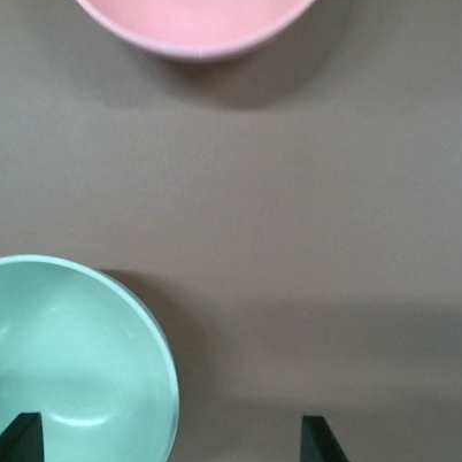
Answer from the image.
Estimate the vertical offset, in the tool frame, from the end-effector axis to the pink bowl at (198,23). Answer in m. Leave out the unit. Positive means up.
0.172
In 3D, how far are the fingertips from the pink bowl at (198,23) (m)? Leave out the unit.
0.188
